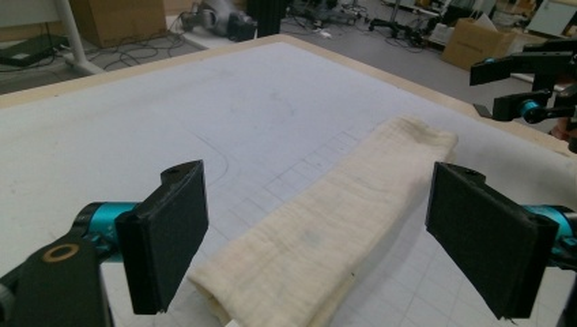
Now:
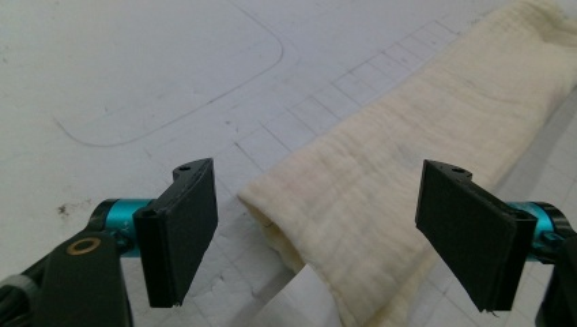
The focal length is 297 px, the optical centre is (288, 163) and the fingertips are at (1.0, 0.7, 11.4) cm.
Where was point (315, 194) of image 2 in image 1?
[241, 270]
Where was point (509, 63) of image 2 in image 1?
[389, 162]
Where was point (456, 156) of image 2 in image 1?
[344, 234]
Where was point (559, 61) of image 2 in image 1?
[424, 157]
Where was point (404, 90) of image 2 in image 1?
[311, 189]
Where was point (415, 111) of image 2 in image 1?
[318, 204]
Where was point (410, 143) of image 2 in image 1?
[313, 228]
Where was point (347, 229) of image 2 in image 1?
[265, 293]
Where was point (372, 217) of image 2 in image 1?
[284, 283]
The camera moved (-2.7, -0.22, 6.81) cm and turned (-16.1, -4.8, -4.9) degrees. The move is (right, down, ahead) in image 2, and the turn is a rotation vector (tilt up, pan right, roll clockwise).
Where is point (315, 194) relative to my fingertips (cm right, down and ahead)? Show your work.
Same point in image 1: (241, 270)
Lens distortion: small
Corrected for the turn = (241, 270) rotated by (16.1, 4.8, 4.9) degrees = (263, 179)
Parallax in x = 263 - 315 = -52 px
Pixels from centre = 263 - 288 = -25 px
Depth = (focal length * move right - pixels from centre * move ahead) / parallax = (297 * (-2.7) - (-25) * 6.81) / (-52) = (-801.9 - (-170.25)) / (-52) = -631.65 / (-52) = 12.1 cm
Right of the camera = (x - centre x) * depth / focal length = (315 - 288) * 12.1 / 297 = 1.1 cm
Down from the camera = (y - centre y) * depth / focal length = (194 - 163) * 12.1 / 297 = 1.3 cm
From the fingertips = (right, down, depth) - fingertips = (1.1, 1.3, 12.1) - (1.0, 0.7, 11.4) = (0.1, 0.6, 0.7) cm
Would closing now pinch that exact spot? maybe
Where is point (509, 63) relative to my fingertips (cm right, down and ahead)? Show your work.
Same point in image 1: (389, 162)
Lens distortion: small
Corrected for the turn = (389, 162) rotated by (16.1, 4.8, 4.9) degrees = (426, 85)
Parallax in x = 426 - 509 = -83 px
Pixels from centre = 426 - 288 = 138 px
Depth = (focal length * move right - pixels from centre * move ahead) / parallax = (297 * (-2.7) - 138 * 6.81) / (-83) = (-801.9 - 939.78) / (-83) = -1741.68 / (-83) = 21.0 cm
Right of the camera ~ 15.8 cm
Down from the camera ~ -7.2 cm
From the fingertips = (right, down, depth) - fingertips = (15.8, -7.2, 21.0) - (1.0, 0.7, 11.4) = (14.8, -7.9, 9.6) cm
Would closing now pinch that exact spot? no
